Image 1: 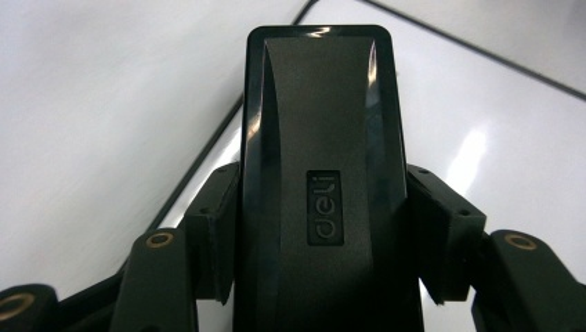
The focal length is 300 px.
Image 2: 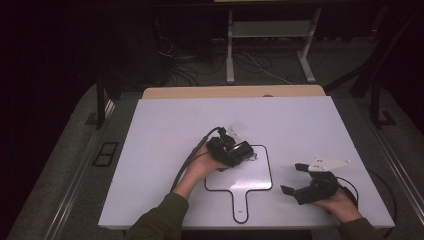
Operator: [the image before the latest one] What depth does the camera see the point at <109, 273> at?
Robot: The camera's distance to the point at <109, 273> comes out to 11.5 cm.
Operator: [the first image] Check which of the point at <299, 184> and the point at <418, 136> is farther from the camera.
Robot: Of the point at <299, 184> and the point at <418, 136>, the camera is farther from the point at <418, 136>.
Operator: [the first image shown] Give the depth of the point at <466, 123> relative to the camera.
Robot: The distance between the lens and the point at <466, 123> is 13.8 cm.
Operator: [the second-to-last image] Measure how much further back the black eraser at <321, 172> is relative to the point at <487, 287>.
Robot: The black eraser at <321, 172> is more remote from the camera than the point at <487, 287> by 2.1 cm.
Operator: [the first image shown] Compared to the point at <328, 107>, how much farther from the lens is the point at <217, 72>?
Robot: Depth-wise, the point at <217, 72> exceeds the point at <328, 107> by 5.7 cm.
